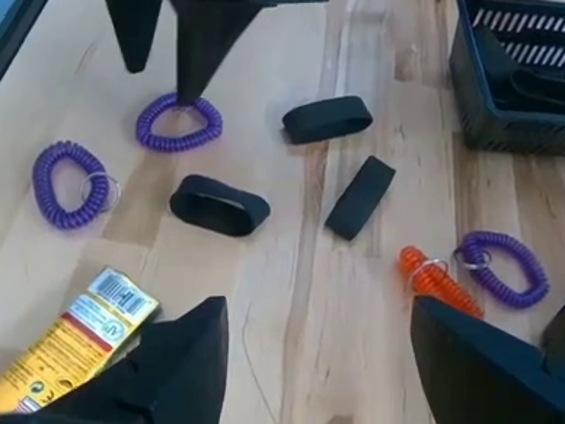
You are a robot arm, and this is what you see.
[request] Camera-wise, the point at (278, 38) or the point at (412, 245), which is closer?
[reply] The point at (412, 245).
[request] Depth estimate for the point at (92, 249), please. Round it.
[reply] 27 centimeters.
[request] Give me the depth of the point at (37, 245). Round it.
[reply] 27 centimeters.
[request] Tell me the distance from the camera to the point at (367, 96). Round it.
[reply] 35 centimeters.
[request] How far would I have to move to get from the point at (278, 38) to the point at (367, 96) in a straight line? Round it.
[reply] 9 centimeters.
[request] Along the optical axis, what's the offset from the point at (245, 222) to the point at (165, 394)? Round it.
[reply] -21 centimeters.
